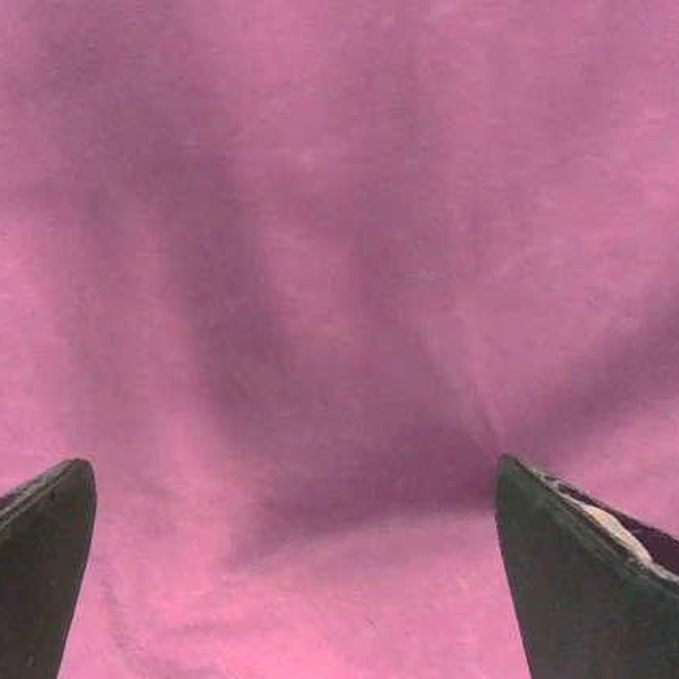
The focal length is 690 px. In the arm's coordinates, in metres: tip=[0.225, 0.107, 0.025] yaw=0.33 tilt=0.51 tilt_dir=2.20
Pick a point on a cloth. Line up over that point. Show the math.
Cloth: at (277, 252)
Spot straight below the gripper: (303, 440)
Gap right in the image ≈ -0.005 m
Gap up in the image ≈ 0.044 m
Image right, in the arm's axes = (cos(yaw), sin(yaw)) = (cos(0.33), sin(0.33)) = (0.946, 0.324)
Image up, in the arm's axes = (-sin(yaw), cos(yaw)) = (-0.324, 0.946)
Move = gap right × image right + gap up × image up = -0.005 × (0.946, 0.324) + 0.044 × (-0.324, 0.946) = (-0.019, 0.040) m
New position = tip + move = (0.225, 0.107) + (-0.019, 0.040) = (0.206, 0.147) m
Length of the move = √((-0.019)² + 0.040²) = 0.044 m
Lined up before moving (within 0.02 m)? 0.044 ≥ 0.02, so no
